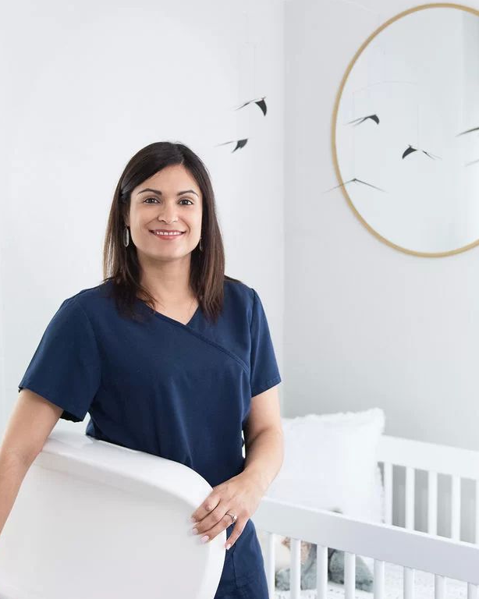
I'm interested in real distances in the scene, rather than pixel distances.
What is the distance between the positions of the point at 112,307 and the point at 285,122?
161 cm

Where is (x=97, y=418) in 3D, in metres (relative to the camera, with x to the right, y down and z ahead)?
(-0.22, 0.19, 1.46)

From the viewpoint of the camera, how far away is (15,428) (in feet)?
4.48

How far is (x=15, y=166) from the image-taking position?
2188mm

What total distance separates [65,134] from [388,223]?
91cm

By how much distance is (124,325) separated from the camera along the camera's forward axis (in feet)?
4.61

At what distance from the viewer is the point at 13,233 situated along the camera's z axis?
2.18 metres

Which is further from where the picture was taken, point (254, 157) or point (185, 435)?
point (254, 157)

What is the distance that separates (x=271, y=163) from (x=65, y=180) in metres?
0.78

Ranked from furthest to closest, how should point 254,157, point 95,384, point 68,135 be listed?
point 254,157
point 68,135
point 95,384

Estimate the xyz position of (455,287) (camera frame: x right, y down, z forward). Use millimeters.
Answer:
(579, -33, 2468)

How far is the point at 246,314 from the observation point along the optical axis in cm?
152

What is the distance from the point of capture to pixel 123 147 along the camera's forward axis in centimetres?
241

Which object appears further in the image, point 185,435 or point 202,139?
point 202,139

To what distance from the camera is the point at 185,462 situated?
4.63 ft

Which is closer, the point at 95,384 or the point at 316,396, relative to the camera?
the point at 95,384

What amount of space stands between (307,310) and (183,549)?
1584 mm

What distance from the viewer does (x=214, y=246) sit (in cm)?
151

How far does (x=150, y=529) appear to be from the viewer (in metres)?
1.35

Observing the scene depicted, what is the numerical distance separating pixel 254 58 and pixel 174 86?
36 cm

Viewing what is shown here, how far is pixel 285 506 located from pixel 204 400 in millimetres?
447

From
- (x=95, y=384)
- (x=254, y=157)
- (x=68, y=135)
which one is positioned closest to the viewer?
(x=95, y=384)

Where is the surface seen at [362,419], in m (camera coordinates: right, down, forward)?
(0.32, 0.32, 2.43)
